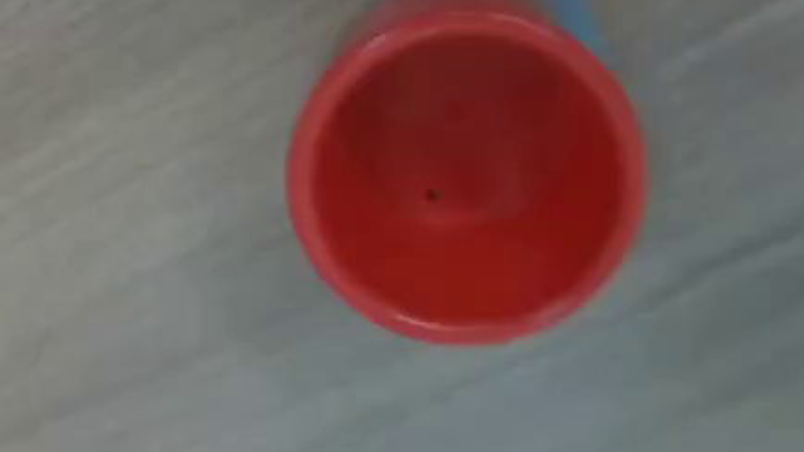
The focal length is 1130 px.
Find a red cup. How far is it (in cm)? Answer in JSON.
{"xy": [467, 149], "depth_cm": 36.5}
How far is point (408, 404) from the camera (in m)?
0.42
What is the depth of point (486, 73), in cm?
35.5
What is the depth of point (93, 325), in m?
0.39
